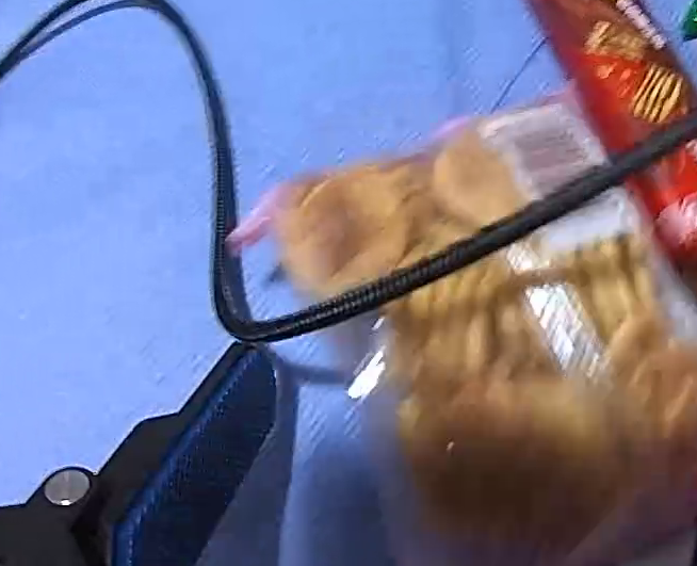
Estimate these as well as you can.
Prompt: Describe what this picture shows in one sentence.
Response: A clear bag of golden-brown food lies on a blue surface beside a red packet, with a black cable crossing in front and part of a black and blue gripper at the lower left.

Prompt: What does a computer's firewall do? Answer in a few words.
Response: Filters network traffic

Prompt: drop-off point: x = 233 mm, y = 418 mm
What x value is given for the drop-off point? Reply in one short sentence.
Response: The x value for the drop-off point is 233 mm.

Prompt: Is point (147, 240) farther from the camera than point (123, 448)? Write 1 for yes and 0 for no.
Response: 1

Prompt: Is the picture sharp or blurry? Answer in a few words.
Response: Blurry, especially the clear bag

Prompt: What is the true 3D distance from the blue tablecloth at (69, 213) to point (571, 1) in centimetres?
Response: About 14.4 centimeters.

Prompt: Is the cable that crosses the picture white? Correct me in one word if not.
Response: Black

